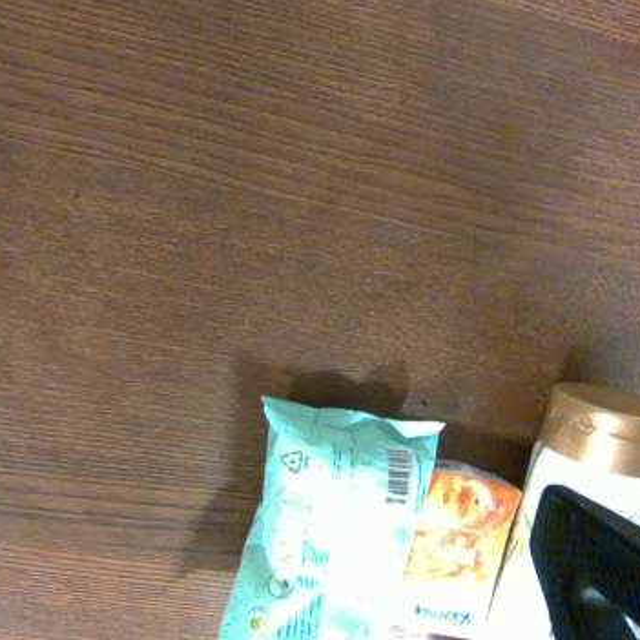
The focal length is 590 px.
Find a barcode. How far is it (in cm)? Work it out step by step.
Location: (398, 458)
Edges: (399, 449), (399, 504)
Span in the image = 504 − 449 = 55 px
True span ≈ 2.3 cm
Distance = focal length × true span / span in the image = 590 × 2.3 / 55 = 24.7 cm
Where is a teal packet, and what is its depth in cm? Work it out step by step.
Location: (349, 458)
Edges: (256, 516), (412, 546)
Span in the image = √((412 − 256)² + (546 − 516)²) = 159 px
True span ≈ 6.8 cm
Distance = focal length × true span / span in the image = 590 × 6.8 / 159 = 25.2 cm
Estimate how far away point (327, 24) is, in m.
0.262
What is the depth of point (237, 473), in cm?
27.8
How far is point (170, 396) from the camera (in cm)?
27.0
